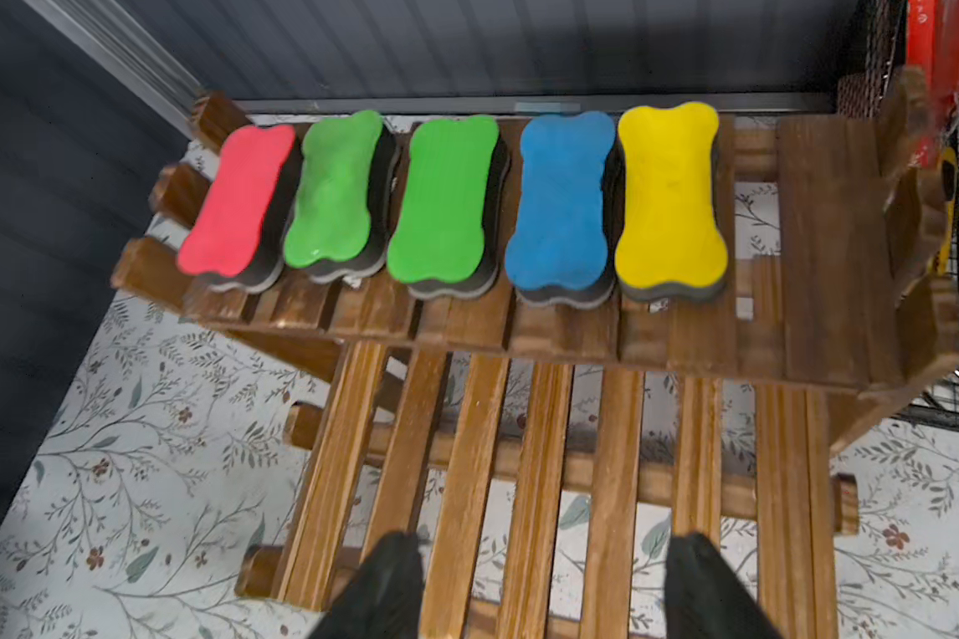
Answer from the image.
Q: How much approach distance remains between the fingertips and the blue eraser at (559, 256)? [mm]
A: Still 114 mm.
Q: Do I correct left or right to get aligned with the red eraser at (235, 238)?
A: left
